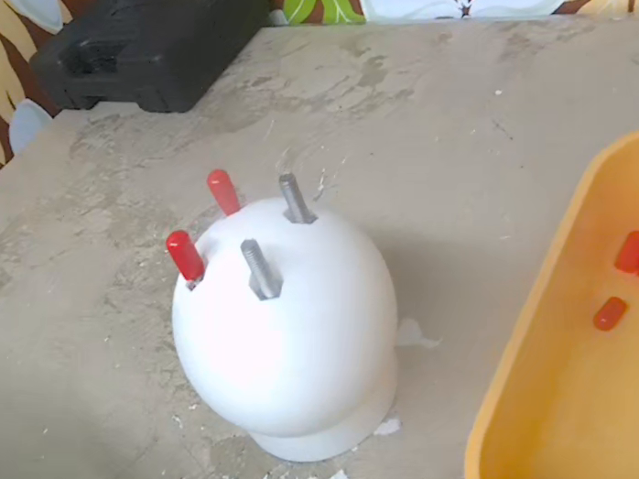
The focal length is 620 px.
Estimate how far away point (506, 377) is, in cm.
25.8
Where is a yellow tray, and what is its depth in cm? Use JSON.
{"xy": [498, 441], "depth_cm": 25.7}
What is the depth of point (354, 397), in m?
0.304
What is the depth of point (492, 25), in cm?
54.8
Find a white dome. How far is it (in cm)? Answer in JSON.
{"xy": [284, 334], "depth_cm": 27.3}
